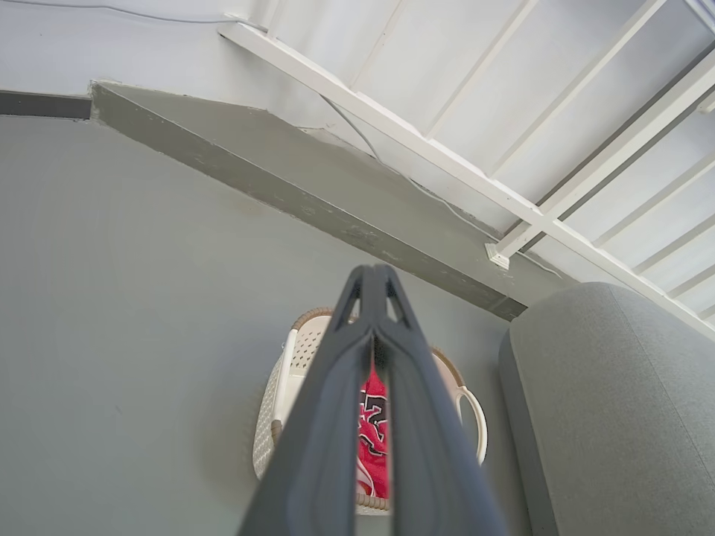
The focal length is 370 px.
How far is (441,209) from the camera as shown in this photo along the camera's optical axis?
105.3 centimetres

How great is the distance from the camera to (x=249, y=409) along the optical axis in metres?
0.507

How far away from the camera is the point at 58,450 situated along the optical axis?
375 mm

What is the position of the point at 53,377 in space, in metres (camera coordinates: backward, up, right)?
(-0.410, -0.126, -0.348)

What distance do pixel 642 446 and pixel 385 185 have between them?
0.736 metres

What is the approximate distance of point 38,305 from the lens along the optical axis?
44.3 cm

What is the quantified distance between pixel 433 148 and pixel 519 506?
2.330ft

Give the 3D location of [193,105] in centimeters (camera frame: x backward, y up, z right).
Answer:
(-73.7, 33.7, -34.0)

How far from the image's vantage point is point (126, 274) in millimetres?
529

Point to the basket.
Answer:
(278,403)

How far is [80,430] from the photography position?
396 mm

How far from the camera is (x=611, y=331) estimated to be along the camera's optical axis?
0.588 m

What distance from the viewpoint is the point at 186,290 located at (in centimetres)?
56.3

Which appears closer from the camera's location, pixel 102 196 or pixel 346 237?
pixel 102 196

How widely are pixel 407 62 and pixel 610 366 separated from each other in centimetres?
81.0

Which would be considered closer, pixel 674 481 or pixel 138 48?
pixel 674 481

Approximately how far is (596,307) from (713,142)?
68.8cm

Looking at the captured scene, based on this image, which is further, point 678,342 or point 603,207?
point 603,207
